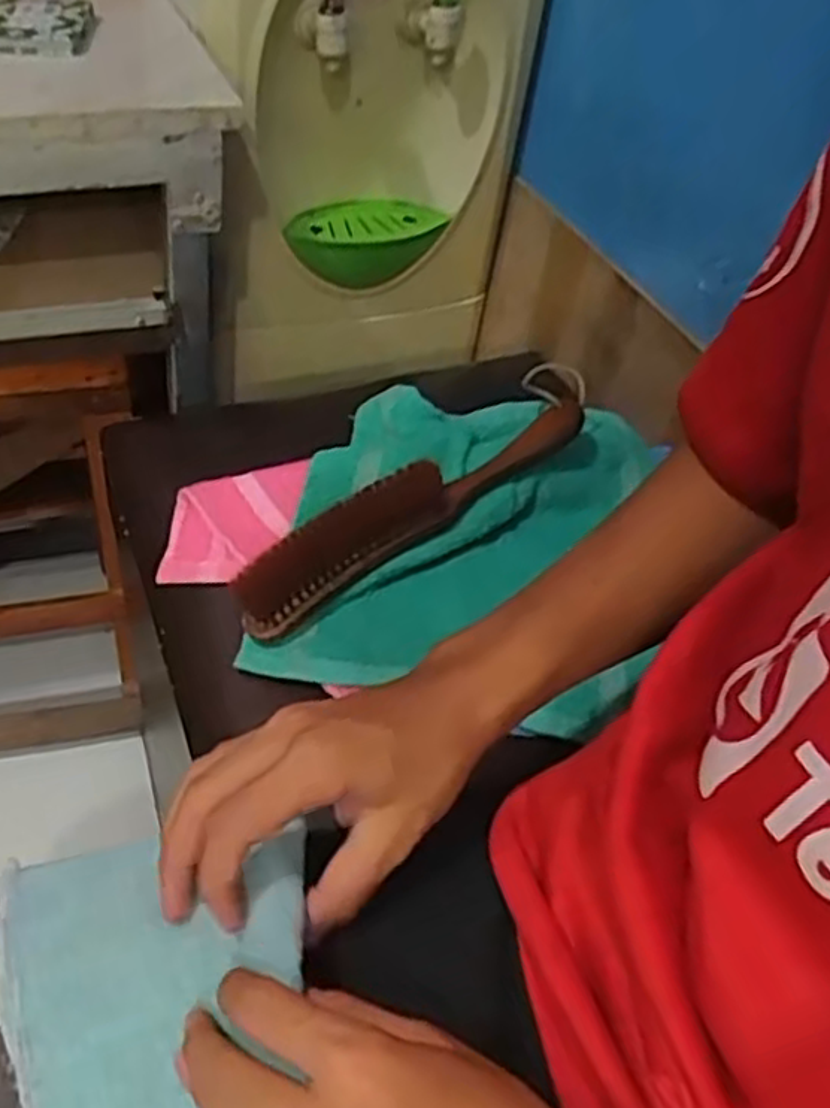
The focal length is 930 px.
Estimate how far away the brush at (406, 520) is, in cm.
58.7
